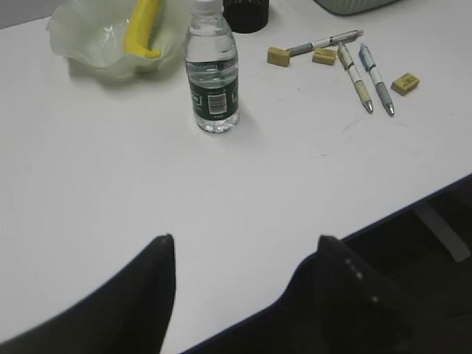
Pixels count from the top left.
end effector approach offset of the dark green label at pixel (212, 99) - 30.8 cm
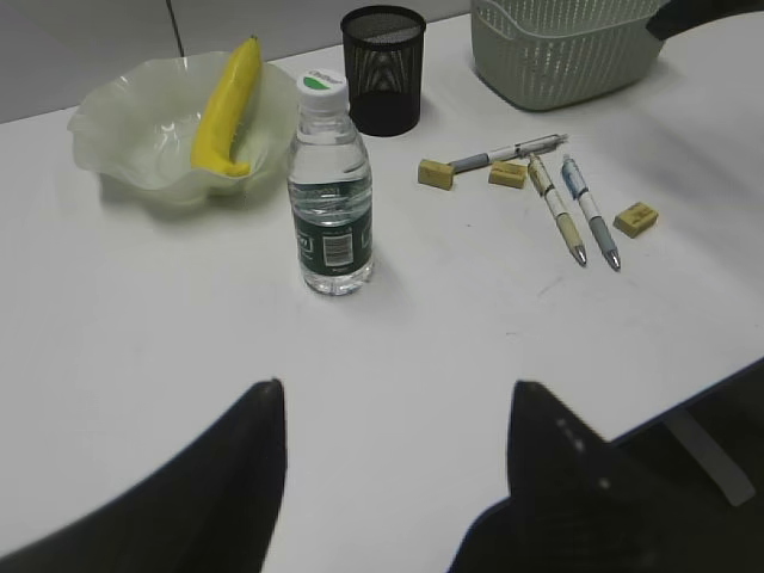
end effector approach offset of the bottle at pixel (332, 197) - 27.5 cm
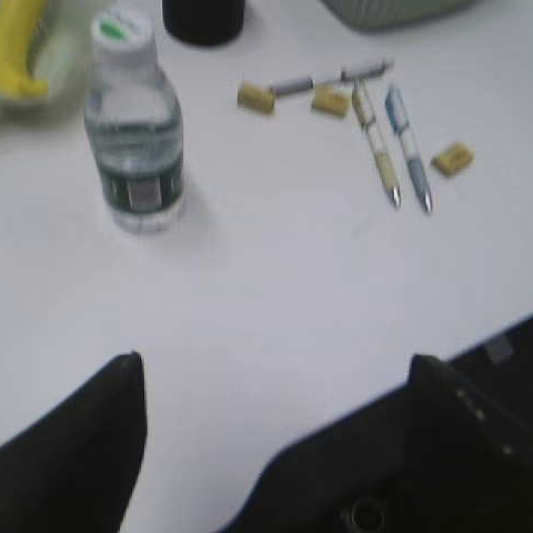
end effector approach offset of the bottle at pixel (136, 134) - 21.6 cm
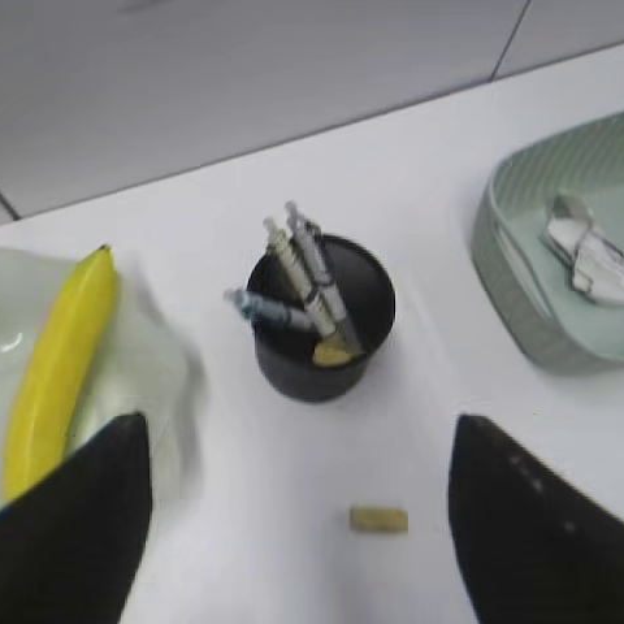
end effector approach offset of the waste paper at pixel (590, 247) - 32.5 cm
